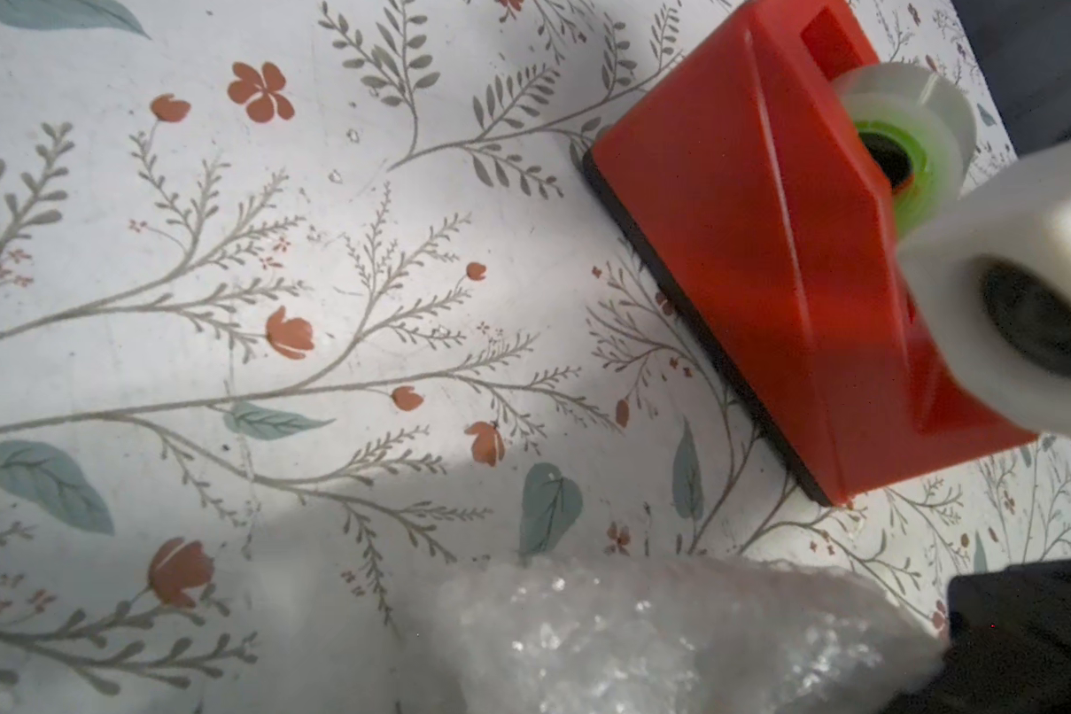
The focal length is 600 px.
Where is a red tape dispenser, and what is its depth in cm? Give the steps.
Pixel: (757, 207)
Endpoints: (692, 52), (979, 456)
Size in pixels = sqrt((979 - 692)^2 + (456 - 52)^2) = 496 px
True size ≈ 14.4 cm
Depth = focal length * true size / size in pixels = 600 * 14.4 / 496 = 17.4 cm
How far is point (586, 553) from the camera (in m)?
0.17
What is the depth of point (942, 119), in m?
0.15
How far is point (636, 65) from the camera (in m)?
0.24
